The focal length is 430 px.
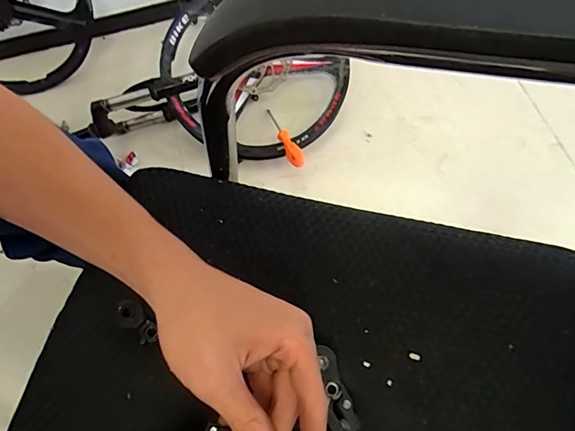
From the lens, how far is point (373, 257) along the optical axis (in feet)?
1.19

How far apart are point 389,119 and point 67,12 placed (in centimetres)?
74.0

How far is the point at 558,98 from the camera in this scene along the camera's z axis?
1004 millimetres

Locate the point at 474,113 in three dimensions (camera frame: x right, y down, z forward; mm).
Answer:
(428, -233, 974)

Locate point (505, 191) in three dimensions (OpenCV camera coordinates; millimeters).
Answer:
(451, -49, 882)

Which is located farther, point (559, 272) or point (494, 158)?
point (494, 158)

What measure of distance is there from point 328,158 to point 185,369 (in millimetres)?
760

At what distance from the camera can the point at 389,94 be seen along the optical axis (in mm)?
1001

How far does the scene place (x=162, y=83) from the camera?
2.811 feet

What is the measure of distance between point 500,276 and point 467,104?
745 mm

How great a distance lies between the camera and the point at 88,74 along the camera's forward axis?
112.0cm

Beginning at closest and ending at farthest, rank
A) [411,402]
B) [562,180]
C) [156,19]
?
[411,402] → [562,180] → [156,19]

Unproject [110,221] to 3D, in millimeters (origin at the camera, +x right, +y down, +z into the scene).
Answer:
(-110, 4, 268)

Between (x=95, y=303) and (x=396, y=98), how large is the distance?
0.84 m

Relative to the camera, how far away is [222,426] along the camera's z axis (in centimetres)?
25.8

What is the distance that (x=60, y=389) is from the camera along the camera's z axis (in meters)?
0.33

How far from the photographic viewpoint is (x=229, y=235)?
37.5cm

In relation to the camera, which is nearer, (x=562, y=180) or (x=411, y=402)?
(x=411, y=402)

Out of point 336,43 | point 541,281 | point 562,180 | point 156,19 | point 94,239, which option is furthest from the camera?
point 156,19

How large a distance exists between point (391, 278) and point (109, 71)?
1044 mm

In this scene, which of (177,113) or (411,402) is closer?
(411,402)

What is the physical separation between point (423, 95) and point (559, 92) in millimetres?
323

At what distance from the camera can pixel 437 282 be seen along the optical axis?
13.81 inches
